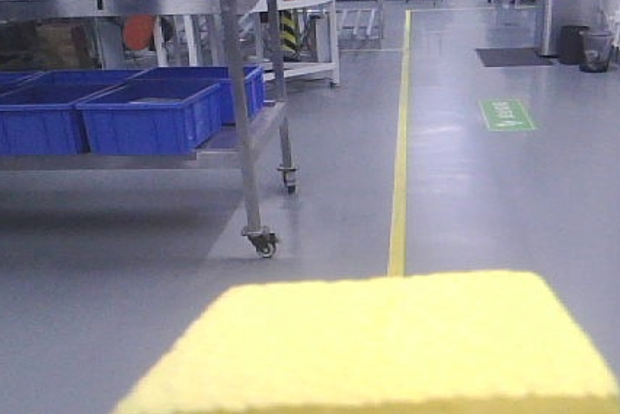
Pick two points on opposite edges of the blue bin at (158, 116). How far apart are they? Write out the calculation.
Real span ≈ 44.5 cm
Edge pixels: (83, 116), (219, 116)
Span in the image = 219 - 83 = 136 px
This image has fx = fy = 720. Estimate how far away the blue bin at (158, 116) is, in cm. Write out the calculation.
Distance = focal length × real span / span in the image = 720 × 44.5 / 136 = 235.6 cm
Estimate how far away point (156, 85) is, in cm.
263.5
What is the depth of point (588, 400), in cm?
7.6
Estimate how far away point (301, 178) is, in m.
3.256
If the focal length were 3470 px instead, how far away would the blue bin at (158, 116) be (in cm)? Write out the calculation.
Distance = focal length × real span / span in the image = 3470 × 44.5 / 136 = 1135.4 cm
